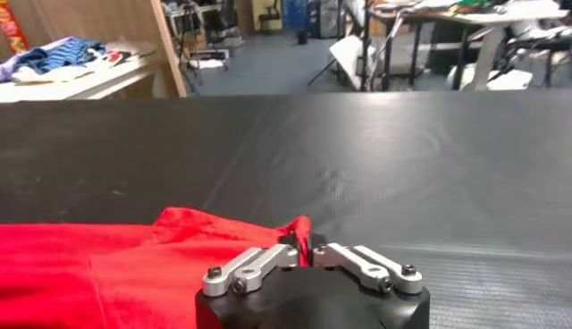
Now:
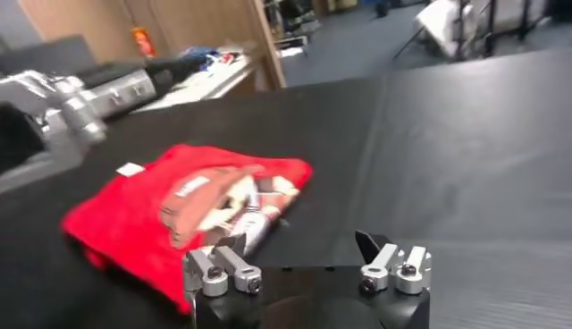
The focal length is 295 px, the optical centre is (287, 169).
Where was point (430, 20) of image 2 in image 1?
[340, 53]
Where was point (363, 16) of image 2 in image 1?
[285, 41]
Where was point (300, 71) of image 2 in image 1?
[217, 84]
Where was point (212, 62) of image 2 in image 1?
[94, 58]
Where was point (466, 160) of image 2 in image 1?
[318, 197]
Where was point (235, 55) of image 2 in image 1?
[125, 55]
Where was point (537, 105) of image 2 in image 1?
[394, 142]
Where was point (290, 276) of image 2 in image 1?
on the gripper
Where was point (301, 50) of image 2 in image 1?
[222, 63]
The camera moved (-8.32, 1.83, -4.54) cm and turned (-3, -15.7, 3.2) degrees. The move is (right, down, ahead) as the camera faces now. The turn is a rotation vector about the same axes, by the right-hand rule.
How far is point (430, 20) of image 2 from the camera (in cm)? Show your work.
Match in image 1: (340, 53)
Lens distortion: small
Without the rotation = (340, 53) rotated by (3, 15.7, -3.2) degrees = (424, 17)
Parallax in x = 424 - 430 = -6 px, too small to triangulate
Depth by eye ≈ 269.4 cm
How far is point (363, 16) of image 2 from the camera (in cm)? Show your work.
Match in image 1: (285, 41)
Lens distortion: small
Without the rotation = (285, 41) rotated by (3, 15.7, -3.2) degrees = (361, 15)
Parallax in x = 361 - 363 = -2 px, too small to triangulate
Depth by eye ≈ 560.8 cm
